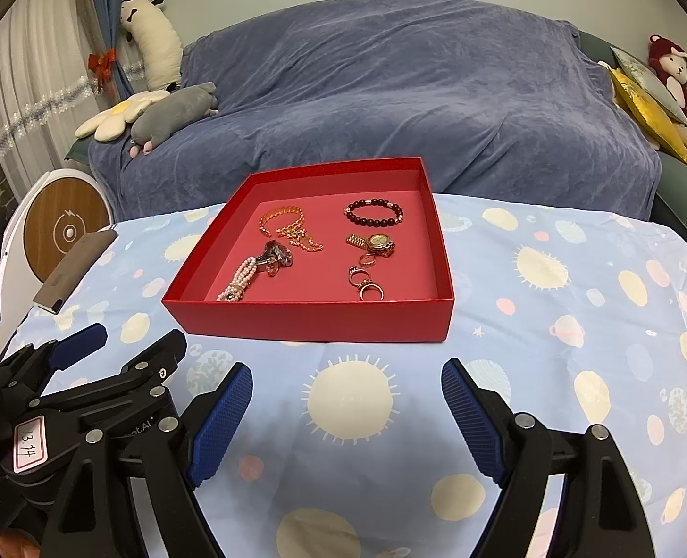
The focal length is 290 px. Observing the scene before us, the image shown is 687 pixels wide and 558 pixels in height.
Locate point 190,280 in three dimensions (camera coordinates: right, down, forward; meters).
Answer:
(-0.152, 0.001, 0.261)

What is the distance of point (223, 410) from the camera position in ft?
0.264

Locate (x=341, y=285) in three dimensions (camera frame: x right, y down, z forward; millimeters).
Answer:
(-2, 6, 270)

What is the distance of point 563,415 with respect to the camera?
14.8 cm

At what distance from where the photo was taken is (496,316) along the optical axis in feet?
0.725

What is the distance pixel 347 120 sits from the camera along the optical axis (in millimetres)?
714

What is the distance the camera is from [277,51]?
976 mm

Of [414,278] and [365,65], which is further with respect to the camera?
[365,65]

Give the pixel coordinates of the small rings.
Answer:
(366, 280)

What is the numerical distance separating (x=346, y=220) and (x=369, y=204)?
40mm

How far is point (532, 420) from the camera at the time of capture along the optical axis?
0.063 m

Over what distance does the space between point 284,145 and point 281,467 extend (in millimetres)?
791

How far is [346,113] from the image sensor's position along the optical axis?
0.728m

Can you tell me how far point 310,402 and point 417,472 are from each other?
9.0 centimetres

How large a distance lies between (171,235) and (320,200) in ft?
0.783

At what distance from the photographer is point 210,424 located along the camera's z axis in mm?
71

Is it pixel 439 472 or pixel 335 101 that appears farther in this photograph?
pixel 335 101

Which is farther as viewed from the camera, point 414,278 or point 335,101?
point 335,101
